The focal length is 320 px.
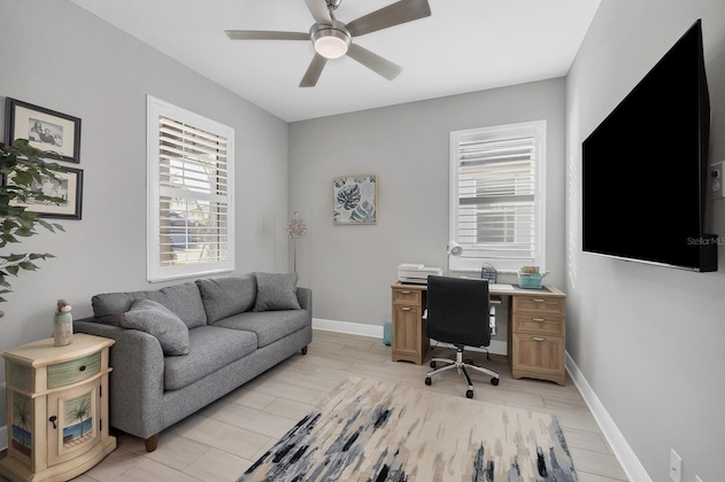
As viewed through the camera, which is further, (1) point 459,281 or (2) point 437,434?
(1) point 459,281

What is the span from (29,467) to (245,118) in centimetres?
352

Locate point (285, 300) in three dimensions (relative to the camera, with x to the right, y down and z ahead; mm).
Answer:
(-822, 633, 3431)

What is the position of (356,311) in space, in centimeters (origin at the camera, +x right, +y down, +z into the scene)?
(-7, 93, 424)

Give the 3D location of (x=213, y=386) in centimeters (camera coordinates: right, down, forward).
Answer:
(-107, 104, 230)

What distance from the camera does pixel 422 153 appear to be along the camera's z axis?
3.92 m

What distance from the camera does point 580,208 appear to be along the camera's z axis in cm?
274

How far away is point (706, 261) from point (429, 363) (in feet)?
8.59

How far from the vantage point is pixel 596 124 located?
2337mm

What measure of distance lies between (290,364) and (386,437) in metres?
1.47

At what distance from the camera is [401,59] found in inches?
118

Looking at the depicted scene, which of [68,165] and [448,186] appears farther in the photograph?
[448,186]

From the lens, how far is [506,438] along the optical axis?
2.06m

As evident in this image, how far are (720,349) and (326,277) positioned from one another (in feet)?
12.3

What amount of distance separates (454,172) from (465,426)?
8.60ft

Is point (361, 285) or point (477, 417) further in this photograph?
point (361, 285)

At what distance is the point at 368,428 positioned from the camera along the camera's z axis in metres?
2.16

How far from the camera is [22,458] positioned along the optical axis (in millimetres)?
1685

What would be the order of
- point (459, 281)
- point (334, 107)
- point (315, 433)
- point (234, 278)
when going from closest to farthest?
point (315, 433)
point (459, 281)
point (234, 278)
point (334, 107)

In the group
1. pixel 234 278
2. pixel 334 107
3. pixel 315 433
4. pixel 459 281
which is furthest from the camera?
pixel 334 107

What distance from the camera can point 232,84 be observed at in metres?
3.54

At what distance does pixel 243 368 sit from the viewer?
258cm

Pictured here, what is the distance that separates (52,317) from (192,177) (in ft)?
5.39
